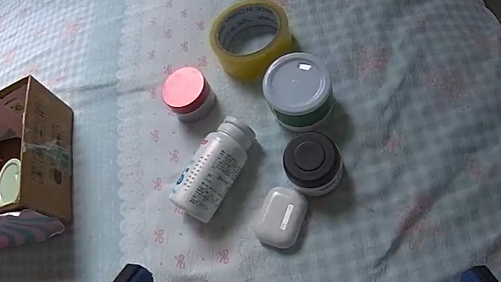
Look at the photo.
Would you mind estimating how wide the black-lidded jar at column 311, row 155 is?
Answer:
5.3 cm
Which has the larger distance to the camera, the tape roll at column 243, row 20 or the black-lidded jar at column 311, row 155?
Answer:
The tape roll
